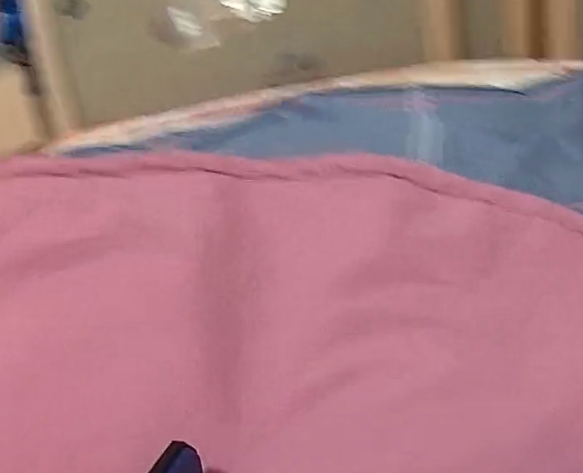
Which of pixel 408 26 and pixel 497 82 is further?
pixel 408 26

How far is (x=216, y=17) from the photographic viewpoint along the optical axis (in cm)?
91.3

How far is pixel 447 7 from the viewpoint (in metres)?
0.838

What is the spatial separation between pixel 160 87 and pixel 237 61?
0.165 meters

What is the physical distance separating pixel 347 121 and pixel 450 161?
17.9 centimetres

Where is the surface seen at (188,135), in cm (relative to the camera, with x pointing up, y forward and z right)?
(14.5, 72.2, -15.0)

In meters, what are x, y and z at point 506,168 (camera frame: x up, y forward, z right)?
(0.071, 0.469, 0.205)

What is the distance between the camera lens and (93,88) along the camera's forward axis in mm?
1001

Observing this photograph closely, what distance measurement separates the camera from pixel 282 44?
92.7 cm

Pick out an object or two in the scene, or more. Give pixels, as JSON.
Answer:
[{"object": "garment", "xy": [286, 359]}]

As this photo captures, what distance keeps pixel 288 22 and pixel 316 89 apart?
0.666 feet

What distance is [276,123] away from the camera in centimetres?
66.3

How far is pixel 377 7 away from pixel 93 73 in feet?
1.890

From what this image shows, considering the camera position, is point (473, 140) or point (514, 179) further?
point (473, 140)

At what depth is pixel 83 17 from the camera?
92.4 centimetres

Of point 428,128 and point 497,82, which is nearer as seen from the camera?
point 428,128

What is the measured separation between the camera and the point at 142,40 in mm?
945

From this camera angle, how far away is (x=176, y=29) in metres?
0.930
